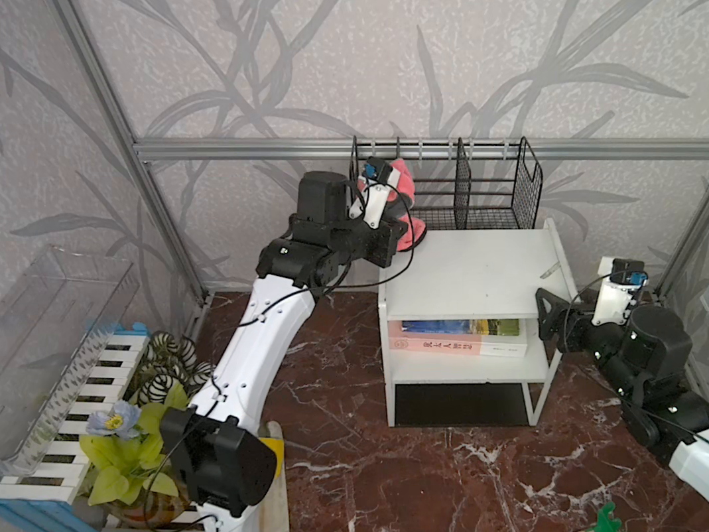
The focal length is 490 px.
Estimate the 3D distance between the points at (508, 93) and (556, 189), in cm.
24.4
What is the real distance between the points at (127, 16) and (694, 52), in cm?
96.3
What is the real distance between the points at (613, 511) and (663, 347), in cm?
46.7
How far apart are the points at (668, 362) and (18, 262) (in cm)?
88.5
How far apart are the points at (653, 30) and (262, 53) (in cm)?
67.0
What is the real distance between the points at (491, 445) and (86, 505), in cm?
66.6
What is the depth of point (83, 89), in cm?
84.9
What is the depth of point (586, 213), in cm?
111.8
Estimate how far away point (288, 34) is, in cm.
82.7
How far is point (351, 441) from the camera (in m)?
0.975
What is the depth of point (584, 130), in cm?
96.2
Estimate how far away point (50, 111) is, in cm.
77.8
